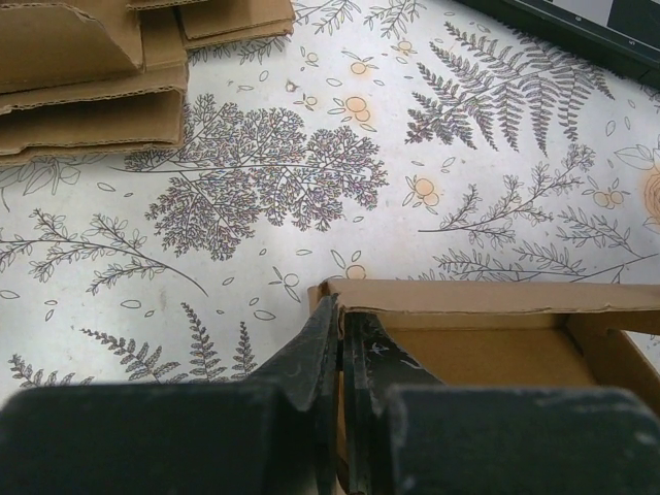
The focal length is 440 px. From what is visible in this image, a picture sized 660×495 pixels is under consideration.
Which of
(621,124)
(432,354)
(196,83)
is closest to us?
(432,354)

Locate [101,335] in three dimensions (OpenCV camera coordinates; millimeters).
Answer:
(-101, 39, 200)

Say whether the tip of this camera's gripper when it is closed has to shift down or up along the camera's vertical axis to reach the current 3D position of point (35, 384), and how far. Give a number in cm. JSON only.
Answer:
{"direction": "down", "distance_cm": 3.7}

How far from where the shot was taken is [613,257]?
0.771ft

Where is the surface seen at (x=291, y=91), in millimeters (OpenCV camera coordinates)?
(-21, -85, 244)

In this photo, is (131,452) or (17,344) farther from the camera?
(17,344)

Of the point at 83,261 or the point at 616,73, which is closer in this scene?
the point at 83,261

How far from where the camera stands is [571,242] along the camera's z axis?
9.25 inches

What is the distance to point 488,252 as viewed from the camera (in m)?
0.229

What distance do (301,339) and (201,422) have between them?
0.233 ft

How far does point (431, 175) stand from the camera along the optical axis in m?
0.238

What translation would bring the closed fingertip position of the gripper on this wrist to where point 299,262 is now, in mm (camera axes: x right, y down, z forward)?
(-21, -13, 69)

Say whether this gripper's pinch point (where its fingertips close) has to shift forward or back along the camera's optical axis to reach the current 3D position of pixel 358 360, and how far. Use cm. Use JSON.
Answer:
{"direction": "back", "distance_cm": 5.9}

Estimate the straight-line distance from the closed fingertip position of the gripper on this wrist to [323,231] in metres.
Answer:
0.080

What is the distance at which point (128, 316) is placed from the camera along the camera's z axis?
0.203 m

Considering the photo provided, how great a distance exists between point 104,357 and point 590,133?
286mm

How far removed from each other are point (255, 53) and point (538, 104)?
16.8 cm

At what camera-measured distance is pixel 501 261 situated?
0.228m

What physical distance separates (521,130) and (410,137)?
0.068 meters

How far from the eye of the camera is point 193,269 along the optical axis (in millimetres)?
212

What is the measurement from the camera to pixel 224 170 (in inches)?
8.96

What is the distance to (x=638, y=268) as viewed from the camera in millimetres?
234

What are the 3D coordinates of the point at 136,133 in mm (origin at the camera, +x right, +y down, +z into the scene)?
(-81, -48, 191)

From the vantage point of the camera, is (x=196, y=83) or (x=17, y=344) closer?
(x=17, y=344)

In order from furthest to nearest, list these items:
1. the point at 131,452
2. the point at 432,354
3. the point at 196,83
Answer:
the point at 196,83
the point at 432,354
the point at 131,452

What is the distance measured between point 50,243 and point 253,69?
134 mm

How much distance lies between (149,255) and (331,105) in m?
0.122
